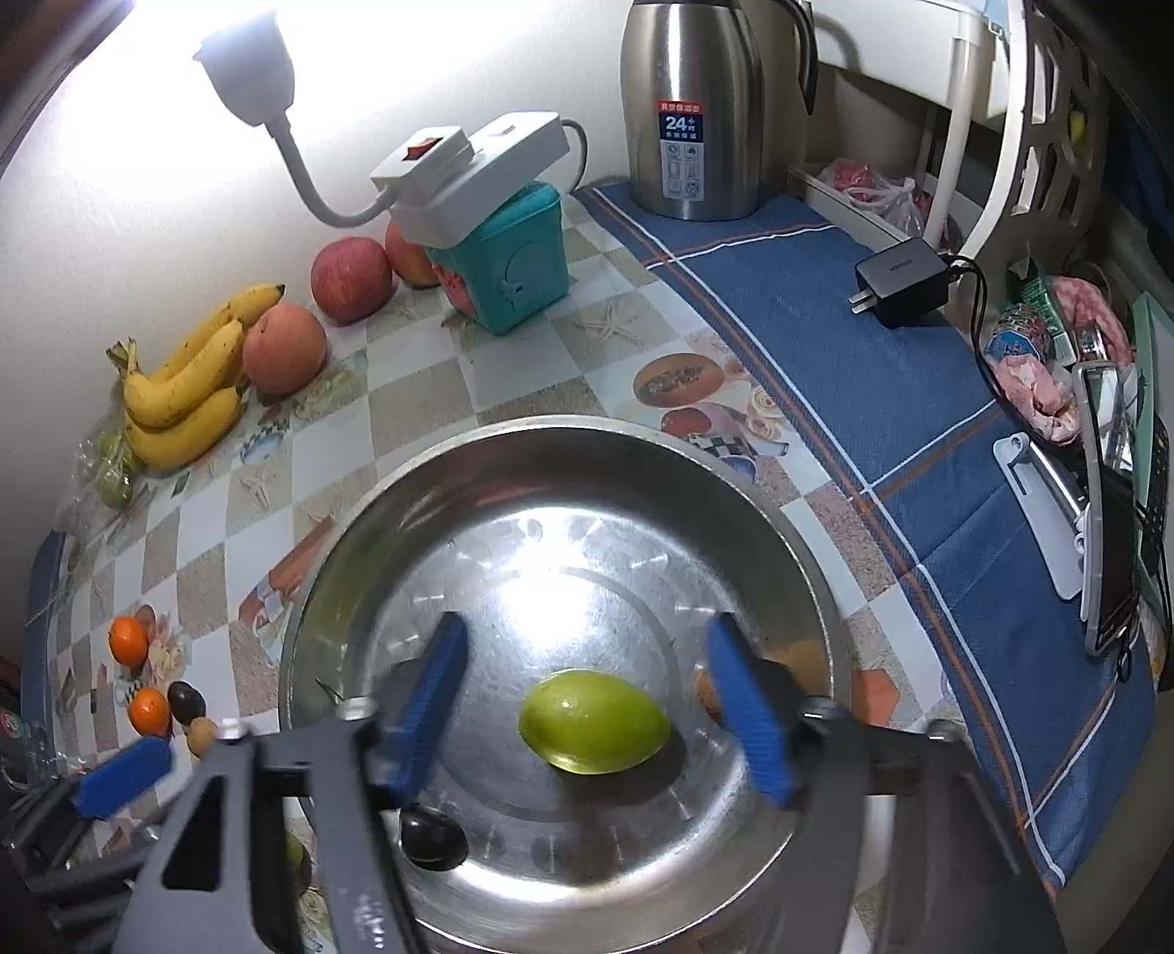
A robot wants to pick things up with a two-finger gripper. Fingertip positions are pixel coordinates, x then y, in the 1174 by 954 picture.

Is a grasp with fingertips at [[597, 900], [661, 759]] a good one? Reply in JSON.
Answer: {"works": false, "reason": "finger_hits_object"}

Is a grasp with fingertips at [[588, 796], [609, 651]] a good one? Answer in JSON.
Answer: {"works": true}

